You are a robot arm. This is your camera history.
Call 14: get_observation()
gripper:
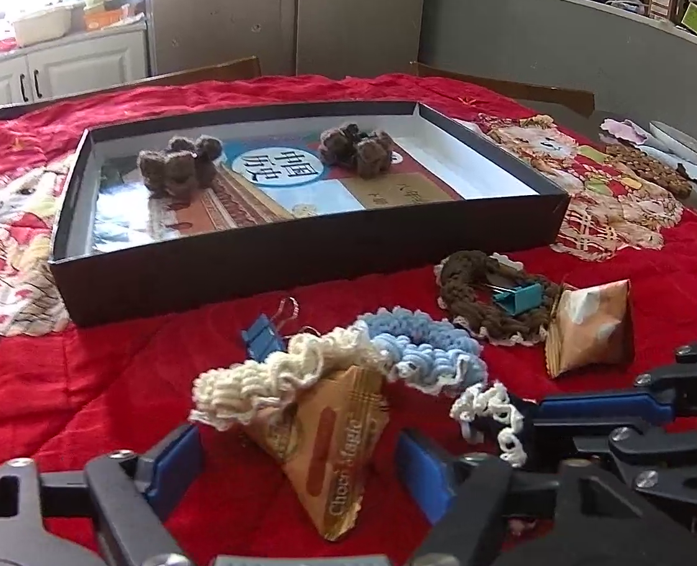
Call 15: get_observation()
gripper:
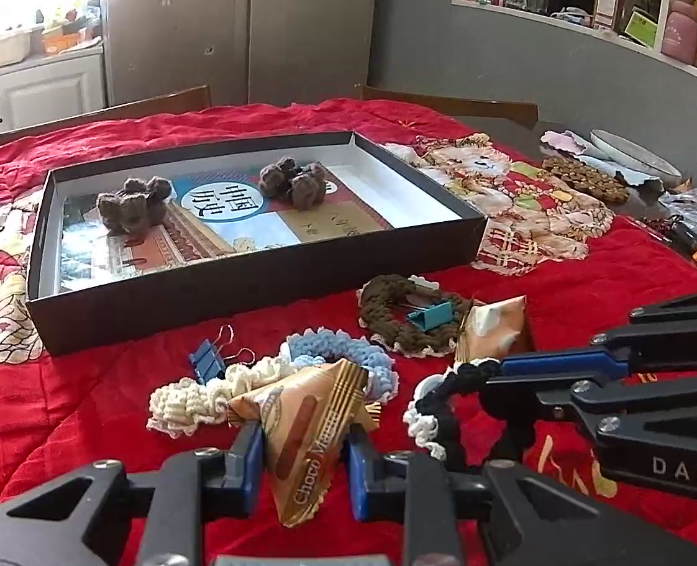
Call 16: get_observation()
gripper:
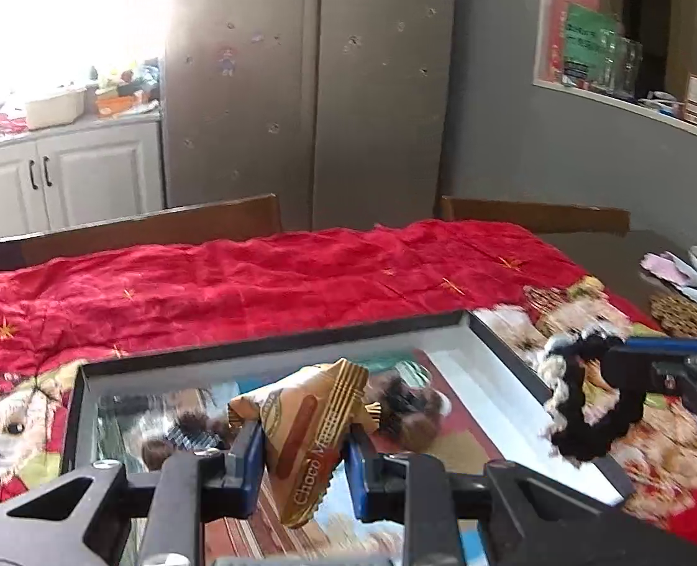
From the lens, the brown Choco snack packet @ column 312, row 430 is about 13 centimeters away.
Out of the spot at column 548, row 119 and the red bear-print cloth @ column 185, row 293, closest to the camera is the red bear-print cloth @ column 185, row 293.
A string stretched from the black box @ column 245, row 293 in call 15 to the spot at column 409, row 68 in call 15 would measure 148 centimeters.
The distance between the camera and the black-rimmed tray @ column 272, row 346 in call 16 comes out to 34 centimeters.
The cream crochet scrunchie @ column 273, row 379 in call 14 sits 14 centimeters from the camera.
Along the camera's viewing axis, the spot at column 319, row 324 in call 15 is 28 centimeters out.
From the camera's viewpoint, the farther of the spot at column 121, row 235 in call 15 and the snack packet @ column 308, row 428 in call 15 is the spot at column 121, row 235 in call 15.
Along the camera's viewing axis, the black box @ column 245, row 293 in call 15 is 27 centimeters out.
